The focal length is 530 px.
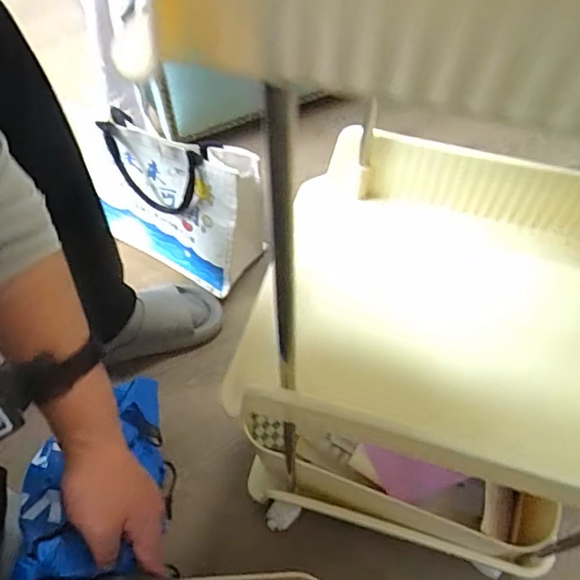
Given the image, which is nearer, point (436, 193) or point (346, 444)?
point (436, 193)

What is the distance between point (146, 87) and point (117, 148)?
0.806 feet

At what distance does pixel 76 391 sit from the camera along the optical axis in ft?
1.37

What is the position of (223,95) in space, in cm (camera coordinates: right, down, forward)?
(-13.4, -39.2, 106.0)

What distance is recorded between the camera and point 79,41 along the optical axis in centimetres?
146.6

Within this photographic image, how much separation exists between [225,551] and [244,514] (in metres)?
0.05

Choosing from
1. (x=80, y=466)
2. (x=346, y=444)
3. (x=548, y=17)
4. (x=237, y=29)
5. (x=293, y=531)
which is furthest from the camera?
(x=293, y=531)

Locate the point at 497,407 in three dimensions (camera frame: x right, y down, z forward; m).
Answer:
(0.173, 0.098, 0.437)

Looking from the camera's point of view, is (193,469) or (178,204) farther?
(178,204)

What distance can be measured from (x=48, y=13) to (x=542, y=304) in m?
1.62

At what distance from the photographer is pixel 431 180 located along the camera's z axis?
1.827 feet

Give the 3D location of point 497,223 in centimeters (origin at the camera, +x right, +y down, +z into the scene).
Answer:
(22.3, -7.1, 56.4)

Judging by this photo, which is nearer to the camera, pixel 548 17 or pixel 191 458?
pixel 548 17

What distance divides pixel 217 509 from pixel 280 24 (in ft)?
2.43

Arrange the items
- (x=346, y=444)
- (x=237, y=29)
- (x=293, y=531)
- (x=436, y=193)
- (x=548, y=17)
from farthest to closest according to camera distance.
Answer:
(x=293, y=531)
(x=346, y=444)
(x=436, y=193)
(x=237, y=29)
(x=548, y=17)

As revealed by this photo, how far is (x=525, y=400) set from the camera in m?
0.44

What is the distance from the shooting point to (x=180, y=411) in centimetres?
83.4

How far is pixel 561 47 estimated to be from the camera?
14.0 cm

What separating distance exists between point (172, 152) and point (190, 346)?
31.6 centimetres

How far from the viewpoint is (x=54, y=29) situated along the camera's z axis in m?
1.46

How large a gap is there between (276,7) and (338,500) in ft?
1.94

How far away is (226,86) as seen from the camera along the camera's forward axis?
1027mm

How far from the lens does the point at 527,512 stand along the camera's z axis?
554 mm
